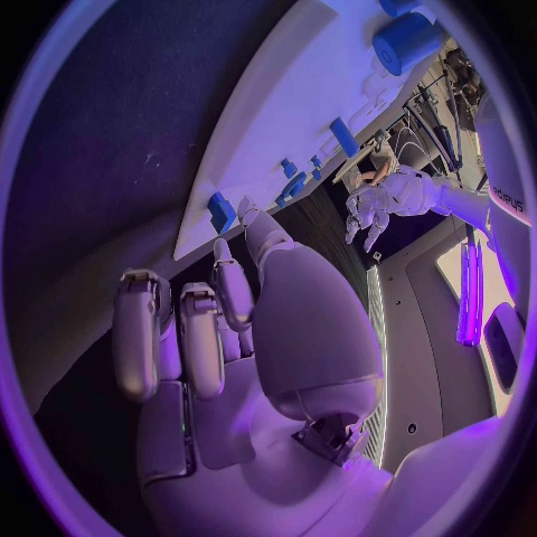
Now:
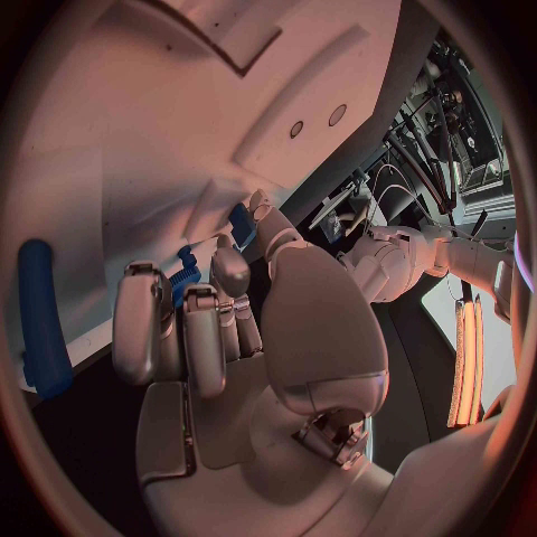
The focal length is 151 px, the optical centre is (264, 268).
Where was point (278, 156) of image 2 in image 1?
[359, 121]
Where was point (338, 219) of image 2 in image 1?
[360, 177]
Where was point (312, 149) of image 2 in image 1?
[368, 119]
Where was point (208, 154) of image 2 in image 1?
[347, 117]
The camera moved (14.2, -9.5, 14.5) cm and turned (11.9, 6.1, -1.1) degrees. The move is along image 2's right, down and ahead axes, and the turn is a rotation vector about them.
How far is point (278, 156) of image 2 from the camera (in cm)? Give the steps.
In image 1: (359, 121)
Lens distortion: too large to triangulate
Depth by eye ≈ 10.2 cm
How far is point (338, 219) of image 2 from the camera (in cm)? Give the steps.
In image 1: (360, 177)
Lens distortion: too large to triangulate
Depth by eye ≈ 177.0 cm
